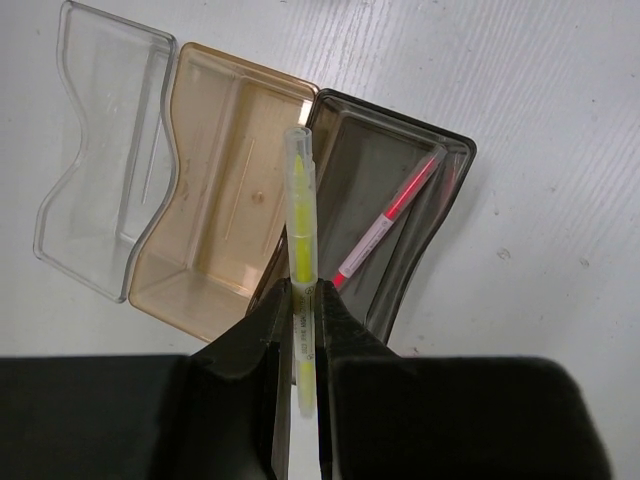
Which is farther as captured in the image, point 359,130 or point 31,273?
point 31,273

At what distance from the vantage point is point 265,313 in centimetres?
10.6

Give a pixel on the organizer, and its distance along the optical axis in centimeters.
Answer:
(225, 190), 28.2 centimeters

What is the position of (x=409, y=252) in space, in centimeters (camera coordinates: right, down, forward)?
(5.6, 0.4, 25.3)

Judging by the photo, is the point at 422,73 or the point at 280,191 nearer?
the point at 422,73

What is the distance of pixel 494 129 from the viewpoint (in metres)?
0.231

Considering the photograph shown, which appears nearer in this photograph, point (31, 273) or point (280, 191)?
point (280, 191)

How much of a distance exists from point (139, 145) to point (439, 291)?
242 millimetres

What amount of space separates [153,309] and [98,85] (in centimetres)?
17.8

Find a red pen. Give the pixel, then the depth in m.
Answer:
[385,222], 0.246 m

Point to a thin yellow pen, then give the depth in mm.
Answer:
(299, 215), 125 mm

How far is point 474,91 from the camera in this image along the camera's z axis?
0.750 ft

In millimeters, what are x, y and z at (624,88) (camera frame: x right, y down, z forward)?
(164, -85, 210)

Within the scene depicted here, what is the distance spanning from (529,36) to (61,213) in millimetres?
364

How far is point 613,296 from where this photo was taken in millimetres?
234

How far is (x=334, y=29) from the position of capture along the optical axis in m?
0.240

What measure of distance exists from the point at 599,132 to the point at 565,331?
121 mm

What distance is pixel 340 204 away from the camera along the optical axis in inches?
10.31

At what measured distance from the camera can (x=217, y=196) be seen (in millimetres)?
284

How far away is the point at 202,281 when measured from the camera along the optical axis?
0.294 meters
